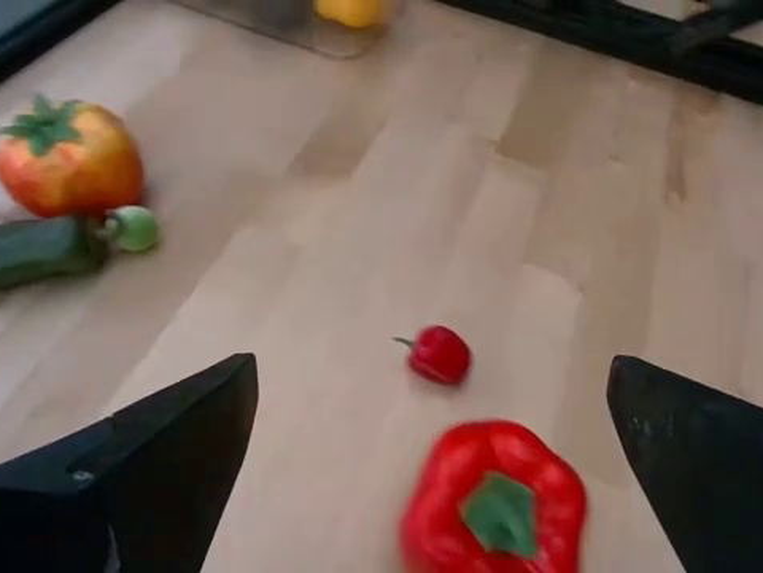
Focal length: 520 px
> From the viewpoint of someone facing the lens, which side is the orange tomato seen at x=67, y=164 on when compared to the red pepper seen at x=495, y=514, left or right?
right
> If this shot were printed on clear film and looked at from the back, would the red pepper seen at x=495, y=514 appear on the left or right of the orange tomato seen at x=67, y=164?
left
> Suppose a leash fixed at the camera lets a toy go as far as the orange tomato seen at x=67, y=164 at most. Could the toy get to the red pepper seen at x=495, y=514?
yes
